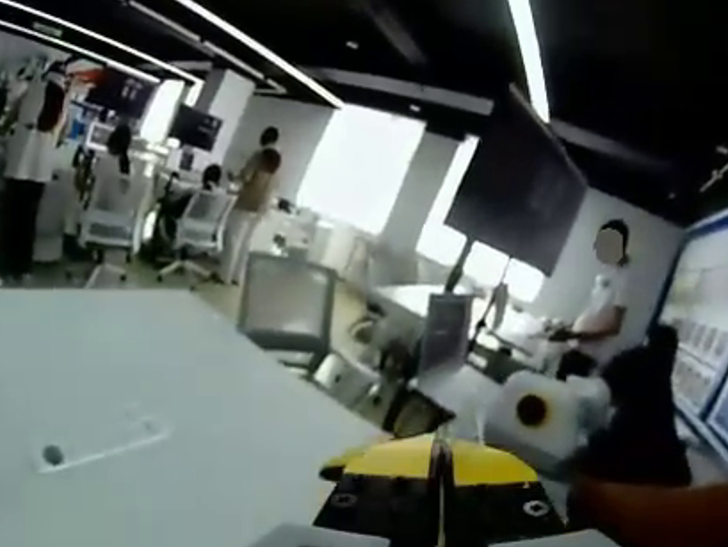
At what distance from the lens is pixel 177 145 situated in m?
3.121

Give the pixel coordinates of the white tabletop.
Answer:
(68, 403)

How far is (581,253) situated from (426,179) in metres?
2.127

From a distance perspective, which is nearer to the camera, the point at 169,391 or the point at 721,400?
the point at 169,391

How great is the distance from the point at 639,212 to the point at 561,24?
2527 mm

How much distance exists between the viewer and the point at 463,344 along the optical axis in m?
1.126

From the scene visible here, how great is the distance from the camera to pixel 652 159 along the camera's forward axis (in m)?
2.561

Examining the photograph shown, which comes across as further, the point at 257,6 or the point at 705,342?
the point at 257,6

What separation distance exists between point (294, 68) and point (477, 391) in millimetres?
4392

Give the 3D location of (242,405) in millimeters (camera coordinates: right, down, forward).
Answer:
(-275, 284, 764)

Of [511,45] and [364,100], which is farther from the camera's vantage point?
[364,100]

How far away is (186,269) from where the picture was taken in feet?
10.733

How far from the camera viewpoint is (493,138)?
732 mm

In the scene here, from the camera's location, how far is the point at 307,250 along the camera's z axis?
4.393m

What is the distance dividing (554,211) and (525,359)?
80.1 cm

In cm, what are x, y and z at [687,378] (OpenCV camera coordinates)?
(216.8, 77.7, 179.8)

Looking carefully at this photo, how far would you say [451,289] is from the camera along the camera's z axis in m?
1.006

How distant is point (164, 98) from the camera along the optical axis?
17.451 feet
